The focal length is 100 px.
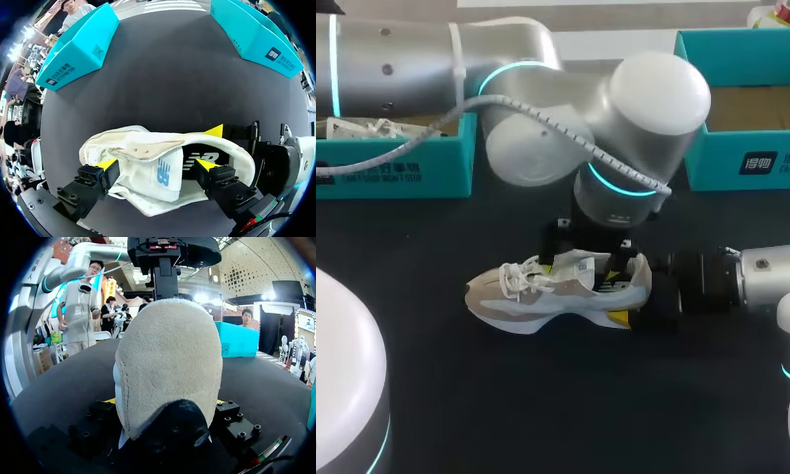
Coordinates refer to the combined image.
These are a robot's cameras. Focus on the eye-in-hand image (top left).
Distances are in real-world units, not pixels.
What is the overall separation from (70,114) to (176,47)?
1.251 ft

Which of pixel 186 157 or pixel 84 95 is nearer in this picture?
pixel 186 157

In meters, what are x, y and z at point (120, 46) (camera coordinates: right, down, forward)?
(-0.116, -0.235, 0.253)

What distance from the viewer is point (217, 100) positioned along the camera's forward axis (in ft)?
0.602

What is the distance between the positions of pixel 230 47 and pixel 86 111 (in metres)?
0.455

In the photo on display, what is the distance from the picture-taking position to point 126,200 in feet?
0.625

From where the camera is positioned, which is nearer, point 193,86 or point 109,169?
point 109,169

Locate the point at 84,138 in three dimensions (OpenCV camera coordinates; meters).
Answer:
(-0.200, 0.049, 0.234)

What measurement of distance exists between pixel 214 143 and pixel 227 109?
119 millimetres

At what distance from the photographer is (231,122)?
0.172 m

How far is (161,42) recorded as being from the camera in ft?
0.743

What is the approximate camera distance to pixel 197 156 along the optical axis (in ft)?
0.463

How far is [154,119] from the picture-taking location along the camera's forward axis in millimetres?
203

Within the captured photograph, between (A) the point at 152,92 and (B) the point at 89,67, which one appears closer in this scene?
(A) the point at 152,92

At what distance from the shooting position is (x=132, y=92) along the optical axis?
22.0 centimetres

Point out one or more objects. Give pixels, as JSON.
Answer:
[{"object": "white tongue", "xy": [158, 175]}]

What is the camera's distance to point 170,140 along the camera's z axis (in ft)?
0.344

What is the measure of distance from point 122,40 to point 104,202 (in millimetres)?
504
